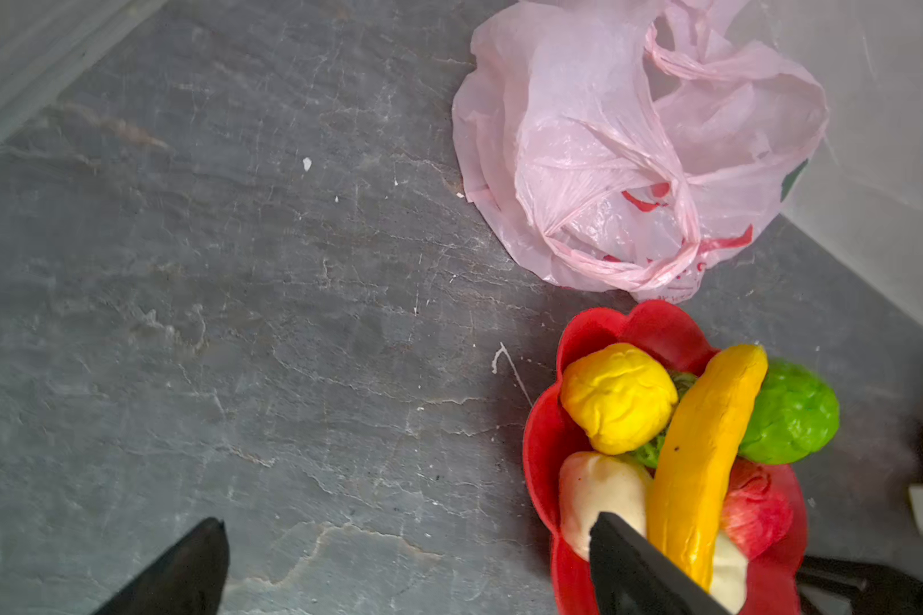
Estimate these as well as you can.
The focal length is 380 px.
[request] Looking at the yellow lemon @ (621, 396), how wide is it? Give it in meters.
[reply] It's about 0.066 meters across.
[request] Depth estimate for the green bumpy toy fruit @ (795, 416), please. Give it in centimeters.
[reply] 25.1 centimeters, roughly.
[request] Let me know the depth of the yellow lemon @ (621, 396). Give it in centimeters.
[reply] It's 24.4 centimeters away.
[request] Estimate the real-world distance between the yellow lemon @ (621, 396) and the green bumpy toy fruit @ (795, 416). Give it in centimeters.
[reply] 12.0 centimeters
